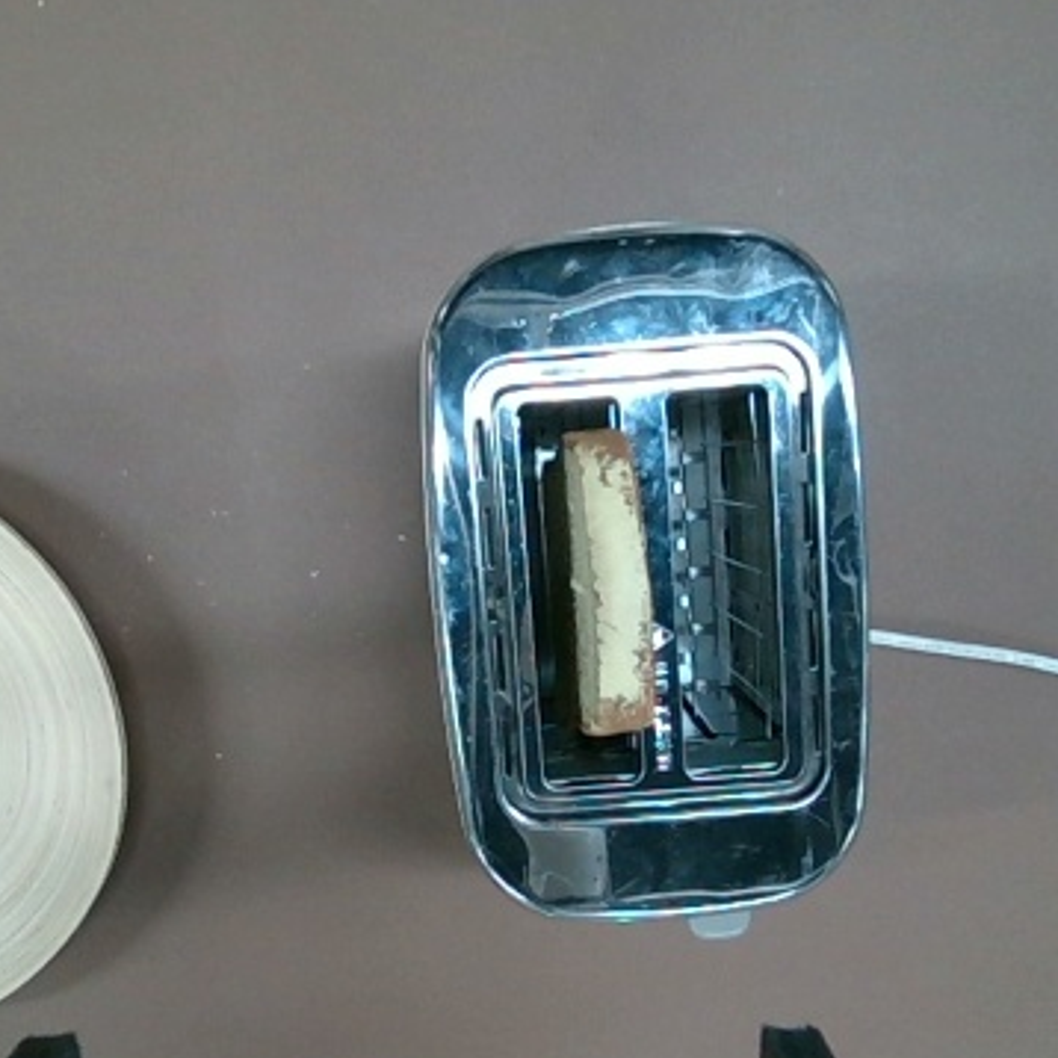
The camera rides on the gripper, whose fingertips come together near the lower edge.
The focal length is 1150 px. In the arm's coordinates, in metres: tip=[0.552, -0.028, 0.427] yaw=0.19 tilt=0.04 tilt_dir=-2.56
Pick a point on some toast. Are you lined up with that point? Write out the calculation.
Toast: at (607, 583)
Spot straight below the gripper: (490, 706)
Offset right in the image ≈ 0.040 m
Offset up in the image ≈ 0.047 m
Image right, in the arm's axes = (cos(yaw), sin(yaw)) = (cos(0.19), sin(0.19)) = (0.982, 0.189)
Image up, in the arm's axes = (-sin(yaw), cos(yaw)) = (-0.189, 0.982)
Move = offset right × image right + offset up × image up = 0.040 × (0.982, 0.189) + 0.047 × (-0.189, 0.982) = (0.030, 0.054) m
Target = tip + move = (0.552, -0.028) + (0.030, 0.054) = (0.582, 0.026) m
Distance to move = √(0.030² + 0.054²) = 0.062 m
Lined up (within 0.02 m)? 0.062 ≥ 0.02, so no
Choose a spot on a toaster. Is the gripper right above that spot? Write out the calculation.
Toaster: at (477, 633)
Spot straight below the gripper: (490, 706)
Offset right in the image ≈ -0.005 m
Offset up in the image ≈ 0.026 m
Image right, in the arm's axes = (cos(yaw), sin(yaw)) = (cos(0.19), sin(0.19)) = (0.982, 0.189)
Image up, in the arm's axes = (-sin(yaw), cos(yaw)) = (-0.189, 0.982)
Move = offset right × image right + offset up × image up = -0.005 × (0.982, 0.189) + 0.026 × (-0.189, 0.982) = (-0.010, 0.025) m
Target = tip + move = (0.552, -0.028) + (-0.010, 0.025) = (0.542, -0.003) m
Distance to move = √((-0.010)² + 0.025²) = 0.027 m
Lined up (within 0.02 m)? 0.027 ≥ 0.02, so no
